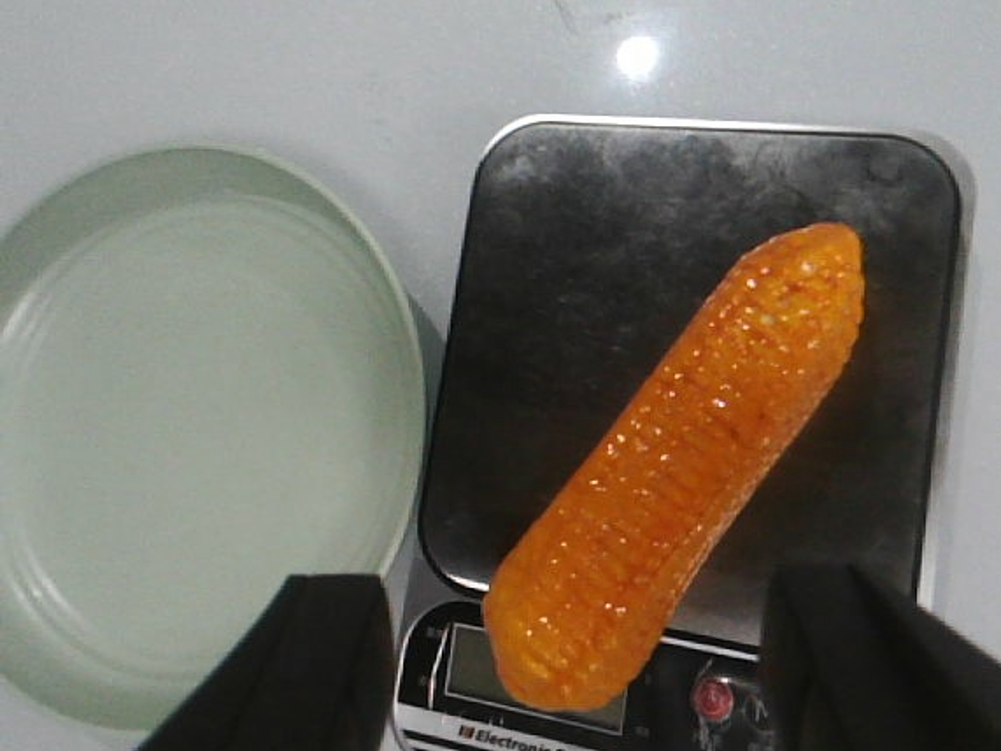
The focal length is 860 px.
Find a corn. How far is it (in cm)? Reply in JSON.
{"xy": [586, 593], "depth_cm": 19.7}
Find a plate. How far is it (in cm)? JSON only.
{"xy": [212, 383], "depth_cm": 30.7}
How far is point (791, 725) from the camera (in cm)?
10.3
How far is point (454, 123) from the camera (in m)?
0.30
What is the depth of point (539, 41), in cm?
30.0
